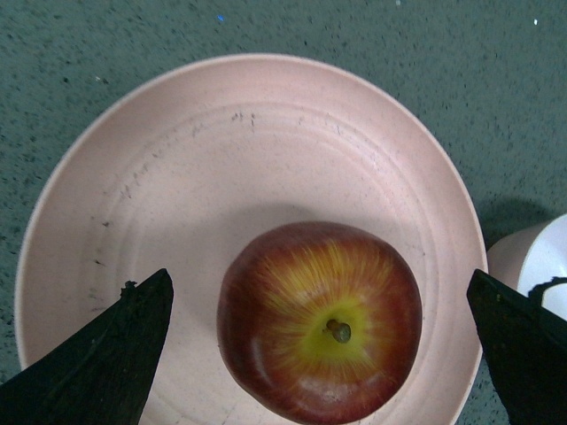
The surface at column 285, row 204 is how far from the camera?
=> ~19 cm
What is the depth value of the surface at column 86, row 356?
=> ~7 cm
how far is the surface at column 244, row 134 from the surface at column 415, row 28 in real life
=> ~15 cm
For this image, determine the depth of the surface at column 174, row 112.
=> ~17 cm
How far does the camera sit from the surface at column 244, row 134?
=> ~19 cm
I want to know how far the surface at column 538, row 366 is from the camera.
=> ~8 cm
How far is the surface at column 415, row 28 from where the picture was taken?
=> ~25 cm
